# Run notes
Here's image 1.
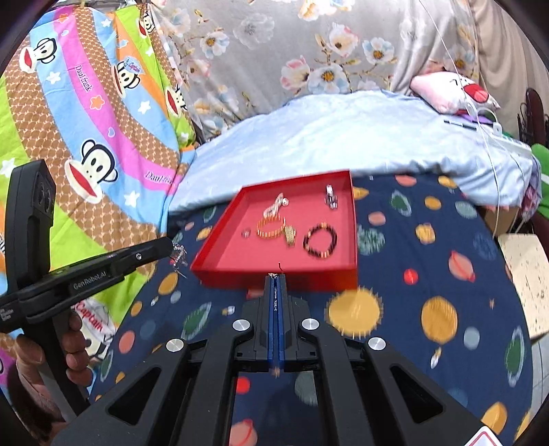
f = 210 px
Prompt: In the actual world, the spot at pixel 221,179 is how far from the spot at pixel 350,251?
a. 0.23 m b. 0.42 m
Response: b.

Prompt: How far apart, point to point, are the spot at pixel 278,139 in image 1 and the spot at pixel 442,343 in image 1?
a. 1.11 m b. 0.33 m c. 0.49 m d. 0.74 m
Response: d.

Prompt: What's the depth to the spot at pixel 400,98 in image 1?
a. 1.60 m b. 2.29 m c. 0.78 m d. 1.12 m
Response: c.

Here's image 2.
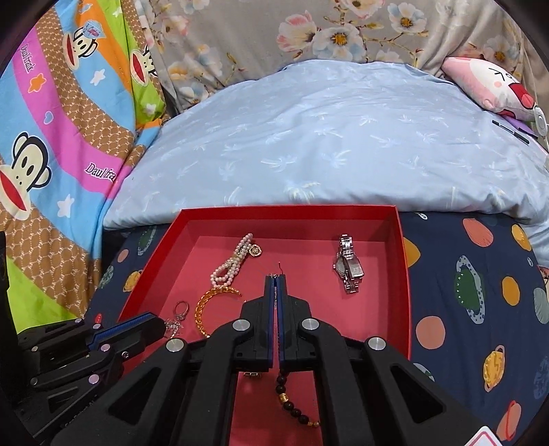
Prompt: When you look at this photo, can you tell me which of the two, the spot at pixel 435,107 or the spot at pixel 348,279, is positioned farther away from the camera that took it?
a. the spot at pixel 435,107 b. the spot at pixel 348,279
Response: a.

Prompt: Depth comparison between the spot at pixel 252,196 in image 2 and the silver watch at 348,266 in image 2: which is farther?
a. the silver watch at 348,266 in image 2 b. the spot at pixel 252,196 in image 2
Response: b.

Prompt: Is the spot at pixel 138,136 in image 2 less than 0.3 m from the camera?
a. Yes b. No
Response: b.

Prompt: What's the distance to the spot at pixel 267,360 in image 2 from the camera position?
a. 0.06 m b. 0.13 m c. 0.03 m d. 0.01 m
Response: a.

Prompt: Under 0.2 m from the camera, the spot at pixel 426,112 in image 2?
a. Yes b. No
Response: b.

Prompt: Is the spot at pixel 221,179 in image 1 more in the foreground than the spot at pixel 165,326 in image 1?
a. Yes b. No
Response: b.

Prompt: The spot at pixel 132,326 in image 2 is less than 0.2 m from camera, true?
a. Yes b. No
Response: a.

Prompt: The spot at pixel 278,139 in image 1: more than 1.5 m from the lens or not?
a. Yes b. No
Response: b.

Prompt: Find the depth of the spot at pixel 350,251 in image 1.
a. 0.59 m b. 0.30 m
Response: b.

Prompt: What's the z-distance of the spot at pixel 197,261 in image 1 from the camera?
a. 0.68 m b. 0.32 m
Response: b.

